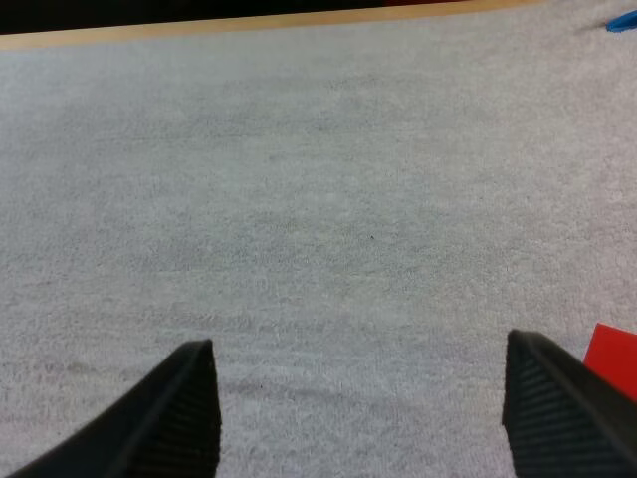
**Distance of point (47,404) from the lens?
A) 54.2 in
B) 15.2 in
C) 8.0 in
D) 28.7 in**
B

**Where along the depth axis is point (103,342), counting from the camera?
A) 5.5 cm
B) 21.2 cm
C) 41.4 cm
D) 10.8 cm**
C

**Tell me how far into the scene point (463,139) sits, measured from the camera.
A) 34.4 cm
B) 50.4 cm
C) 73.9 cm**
B

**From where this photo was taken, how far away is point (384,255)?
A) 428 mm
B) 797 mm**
A

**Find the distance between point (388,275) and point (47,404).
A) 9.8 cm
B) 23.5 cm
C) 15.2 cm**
B

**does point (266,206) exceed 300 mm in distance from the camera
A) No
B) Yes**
B

